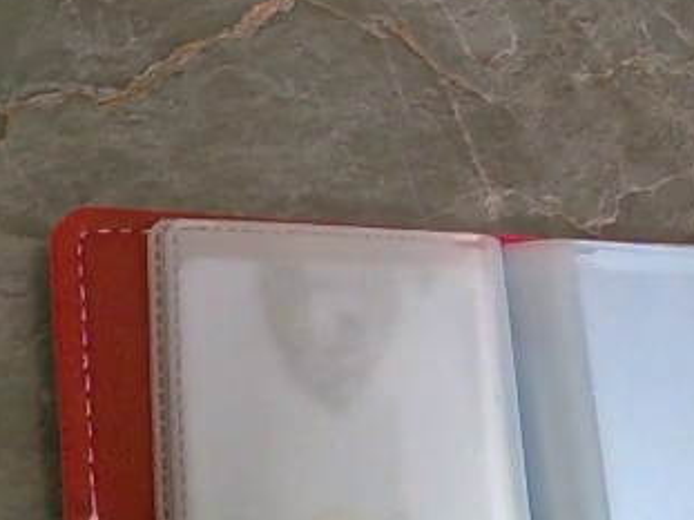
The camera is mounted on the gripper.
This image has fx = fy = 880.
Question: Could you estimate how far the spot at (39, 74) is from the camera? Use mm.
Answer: 127 mm from the camera.

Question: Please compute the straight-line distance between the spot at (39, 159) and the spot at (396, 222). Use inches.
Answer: Close to 2.3 in.

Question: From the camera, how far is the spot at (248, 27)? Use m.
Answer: It's about 0.146 m away.

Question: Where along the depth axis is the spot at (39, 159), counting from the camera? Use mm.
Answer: It's roughly 124 mm from the lens.

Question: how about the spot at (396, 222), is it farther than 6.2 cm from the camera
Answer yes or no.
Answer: yes

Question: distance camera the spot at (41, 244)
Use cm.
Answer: Its depth is about 12.2 cm.

